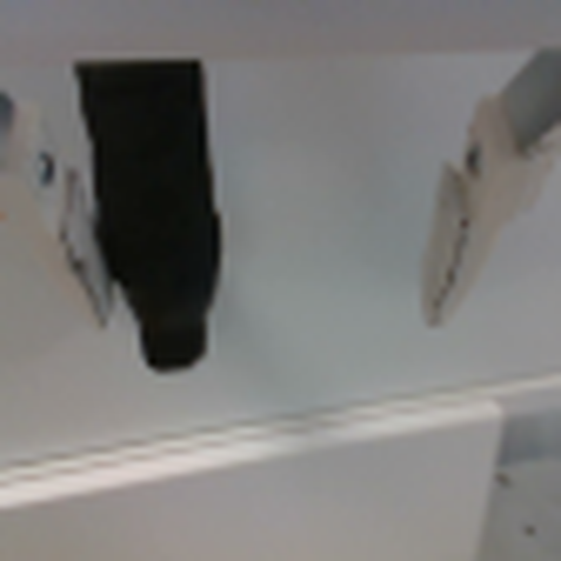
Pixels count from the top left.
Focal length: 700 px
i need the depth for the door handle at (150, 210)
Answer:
17.8 cm.
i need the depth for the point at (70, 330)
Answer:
28.2 cm.
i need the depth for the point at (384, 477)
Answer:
35.6 cm.
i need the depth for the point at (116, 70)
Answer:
15.6 cm.
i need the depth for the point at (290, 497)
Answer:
34.5 cm.
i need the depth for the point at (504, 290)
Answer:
33.7 cm.
